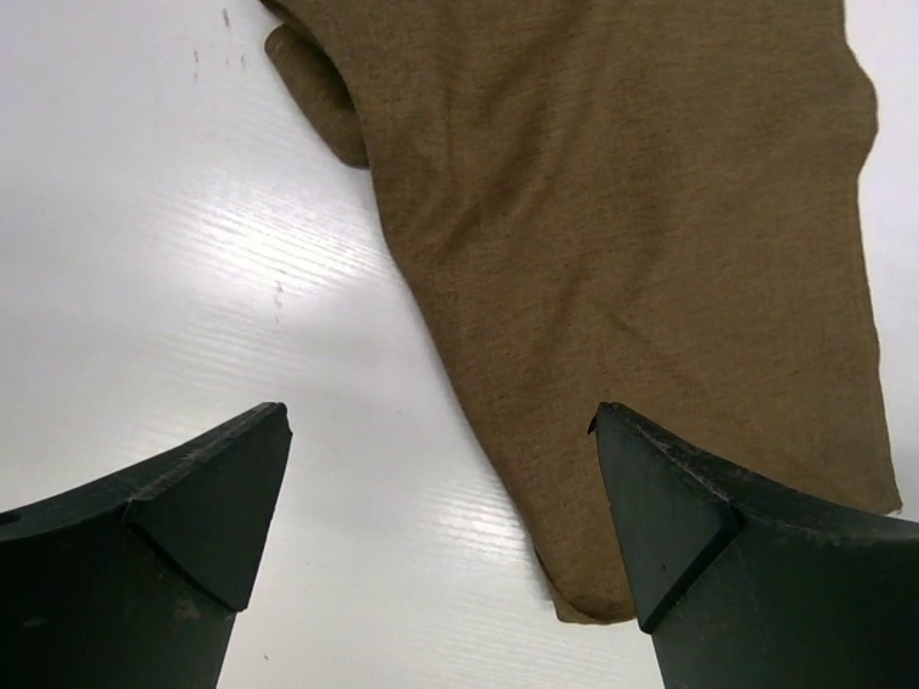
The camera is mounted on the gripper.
Guess how far the cloth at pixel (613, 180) is from the lens. Round it.
0.30 m
Which way should the end effector shift to line up with the cloth, left or right?
Right
